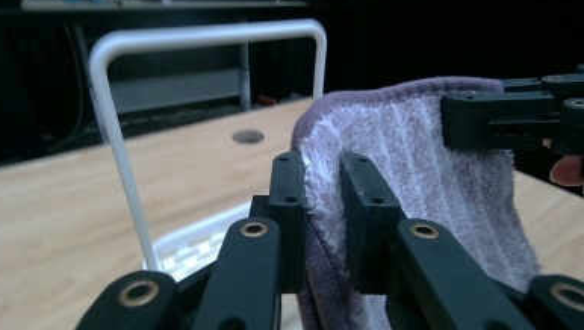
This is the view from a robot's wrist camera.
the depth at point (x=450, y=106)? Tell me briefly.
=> Depth: 129 mm.
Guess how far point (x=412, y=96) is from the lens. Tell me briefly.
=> Around 133 mm.
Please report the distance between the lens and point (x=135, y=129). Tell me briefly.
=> Approximately 1922 mm.
